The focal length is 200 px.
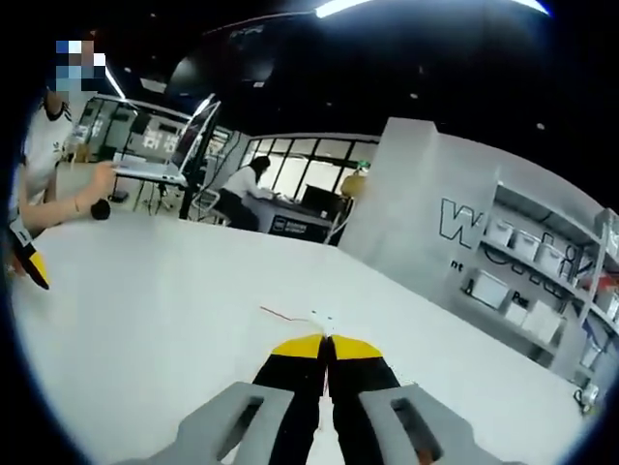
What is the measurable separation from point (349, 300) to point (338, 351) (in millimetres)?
431

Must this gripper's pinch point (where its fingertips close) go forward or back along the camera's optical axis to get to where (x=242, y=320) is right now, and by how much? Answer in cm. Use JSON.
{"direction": "forward", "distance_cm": 14.6}

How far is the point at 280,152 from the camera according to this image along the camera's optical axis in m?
5.068

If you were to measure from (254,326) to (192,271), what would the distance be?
0.170 m

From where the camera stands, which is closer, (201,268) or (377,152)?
(201,268)

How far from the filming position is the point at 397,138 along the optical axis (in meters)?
2.456

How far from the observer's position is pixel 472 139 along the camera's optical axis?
6.381 feet

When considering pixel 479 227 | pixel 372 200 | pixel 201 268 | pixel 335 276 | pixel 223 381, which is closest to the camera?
pixel 223 381

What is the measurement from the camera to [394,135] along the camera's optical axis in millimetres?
2485

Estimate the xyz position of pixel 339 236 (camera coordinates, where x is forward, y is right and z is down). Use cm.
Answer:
(292.3, 26.6, -5.7)

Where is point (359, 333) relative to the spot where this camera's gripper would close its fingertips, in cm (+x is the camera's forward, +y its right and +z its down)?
(23.5, 6.2, 12.4)

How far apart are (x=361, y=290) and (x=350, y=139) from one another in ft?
12.892

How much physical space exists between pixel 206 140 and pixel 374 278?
847 mm

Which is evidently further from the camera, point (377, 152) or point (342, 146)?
point (342, 146)

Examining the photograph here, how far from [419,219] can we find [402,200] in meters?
0.317

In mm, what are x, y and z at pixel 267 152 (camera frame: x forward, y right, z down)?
(5334, -1543, -2524)

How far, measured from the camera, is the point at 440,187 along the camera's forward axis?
2219 mm

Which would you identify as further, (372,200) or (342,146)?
(342,146)

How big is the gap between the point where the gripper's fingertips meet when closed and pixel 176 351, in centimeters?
18.7

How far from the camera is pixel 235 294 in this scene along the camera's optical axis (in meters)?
0.330

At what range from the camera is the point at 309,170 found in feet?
14.358

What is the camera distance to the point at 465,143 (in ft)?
6.578

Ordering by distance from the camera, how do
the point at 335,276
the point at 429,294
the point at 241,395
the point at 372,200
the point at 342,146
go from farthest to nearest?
the point at 342,146 → the point at 372,200 → the point at 429,294 → the point at 335,276 → the point at 241,395

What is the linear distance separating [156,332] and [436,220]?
8.700ft

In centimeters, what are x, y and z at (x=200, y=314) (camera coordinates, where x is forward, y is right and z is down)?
(24.0, -17.0, 10.4)

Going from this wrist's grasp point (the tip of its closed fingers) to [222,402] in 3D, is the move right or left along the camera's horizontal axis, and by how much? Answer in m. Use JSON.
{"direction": "left", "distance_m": 0.043}

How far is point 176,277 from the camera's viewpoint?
11.24 inches
